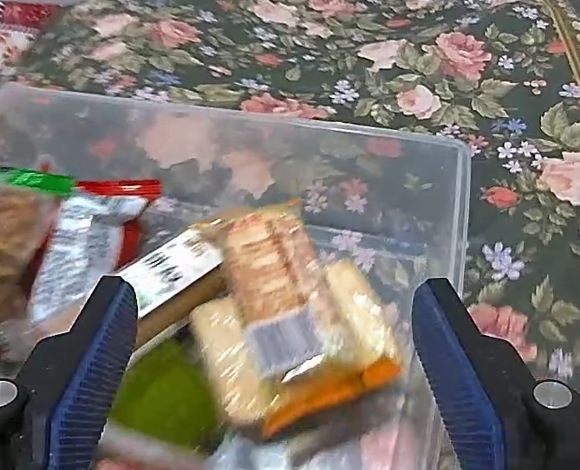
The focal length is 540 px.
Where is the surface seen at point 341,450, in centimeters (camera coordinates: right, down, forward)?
(2.2, 9.3, 21.8)

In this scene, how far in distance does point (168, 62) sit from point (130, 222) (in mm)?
191

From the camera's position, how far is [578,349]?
0.749 ft

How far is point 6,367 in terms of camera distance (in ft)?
0.697

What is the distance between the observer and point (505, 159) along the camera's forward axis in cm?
33.3

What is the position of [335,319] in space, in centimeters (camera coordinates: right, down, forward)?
(1.6, 3.1, 19.1)

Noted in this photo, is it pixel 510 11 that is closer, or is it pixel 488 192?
pixel 488 192

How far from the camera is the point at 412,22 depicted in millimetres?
545

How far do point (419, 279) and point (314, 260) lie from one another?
0.281 feet

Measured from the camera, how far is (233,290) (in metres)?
0.203

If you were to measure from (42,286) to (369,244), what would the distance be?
0.168 meters

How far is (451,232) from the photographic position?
198mm

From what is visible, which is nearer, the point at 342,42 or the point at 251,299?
the point at 251,299

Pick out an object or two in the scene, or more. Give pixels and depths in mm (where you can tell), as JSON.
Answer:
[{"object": "white label", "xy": [168, 268], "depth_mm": 231}, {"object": "clear rectangular plastic box", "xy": [446, 157]}, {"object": "green seal strip", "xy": [33, 180], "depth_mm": 244}, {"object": "floral bedspread", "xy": [563, 120], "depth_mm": 349}]

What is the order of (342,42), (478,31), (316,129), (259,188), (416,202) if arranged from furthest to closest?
(342,42)
(478,31)
(259,188)
(416,202)
(316,129)

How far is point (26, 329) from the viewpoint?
22.8 centimetres

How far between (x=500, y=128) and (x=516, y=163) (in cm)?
3.9

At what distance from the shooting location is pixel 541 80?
1.252ft
